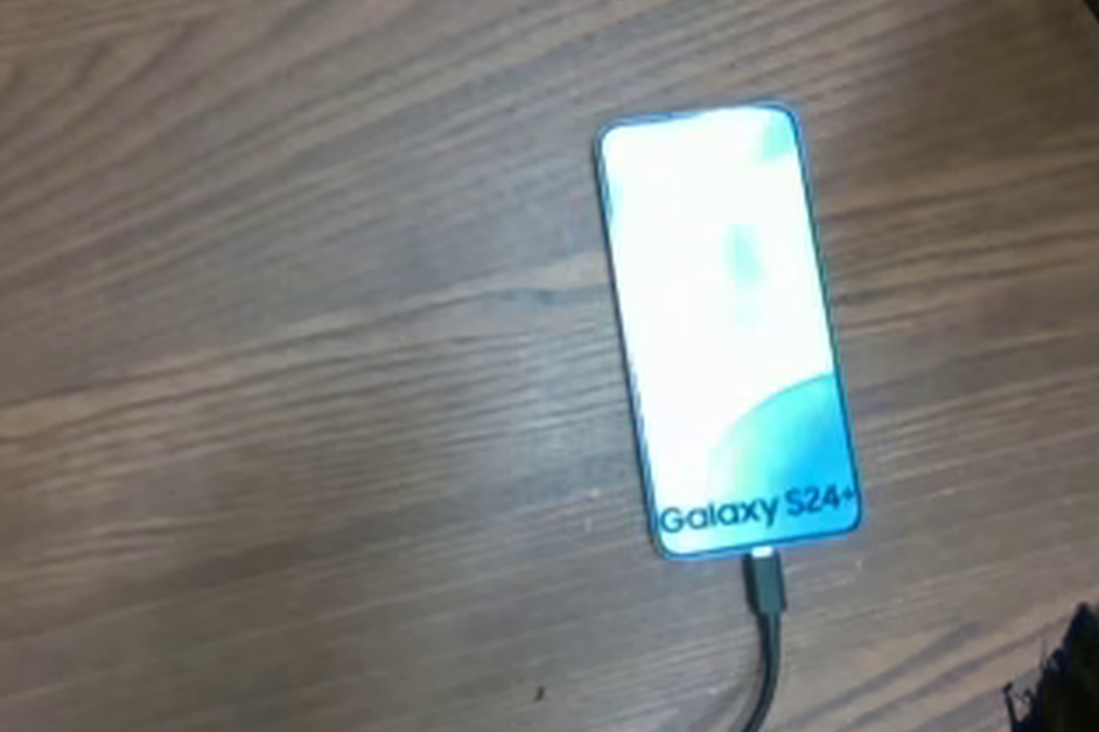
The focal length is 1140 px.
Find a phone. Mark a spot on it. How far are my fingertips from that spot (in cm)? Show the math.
Where the fingertips would meet: pixel (503, 699), depth ≈ 9.5 cm
Phone: pixel (701, 173), depth ≈ 41.5 cm
Forward = object depth - fingertip depth = 41.5 - 9.5 = 32.0 cm
Right of the fingertips ≈ 6.9 cm
Down from the fingertips ≈ -7.8 cm
Straight-line distance = √(forward² + right² + down²) = √(32.0² + 6.9² + (-7.8)²) = 33.7 cm
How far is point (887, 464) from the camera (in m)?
0.413
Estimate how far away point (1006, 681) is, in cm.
40.6
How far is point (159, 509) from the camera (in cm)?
39.7
